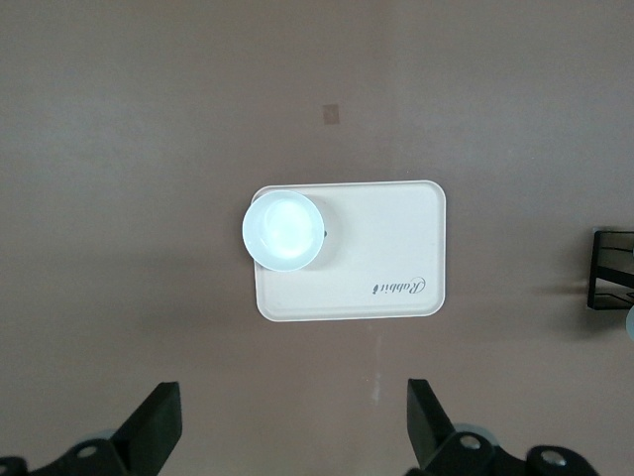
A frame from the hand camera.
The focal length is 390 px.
Query: Would the bowl at (282,230) go between two walls 20cm apart? Answer yes or no.
Result: yes
Query: So how far away from us is the tray at (396,248) in this picture? Use centimeters.
Result: 61.8cm, roughly.
Query: depth from camera for the bowl at (282,230)
Use centimeters.
Result: 59.3cm.
